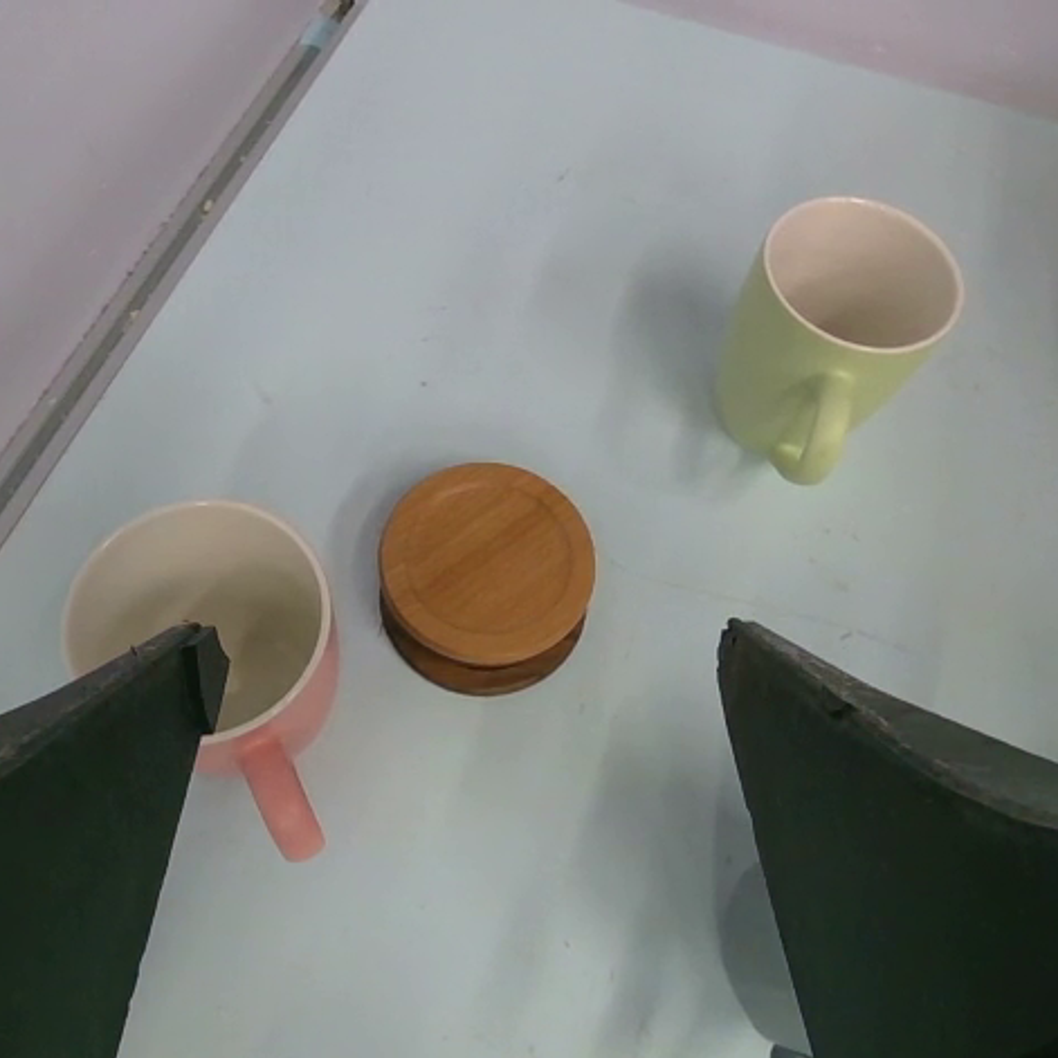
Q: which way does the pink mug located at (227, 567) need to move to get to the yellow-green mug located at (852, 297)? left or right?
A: Right.
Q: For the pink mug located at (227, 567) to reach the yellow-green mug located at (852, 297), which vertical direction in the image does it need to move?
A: Up.
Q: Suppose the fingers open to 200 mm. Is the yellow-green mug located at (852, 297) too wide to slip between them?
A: No.
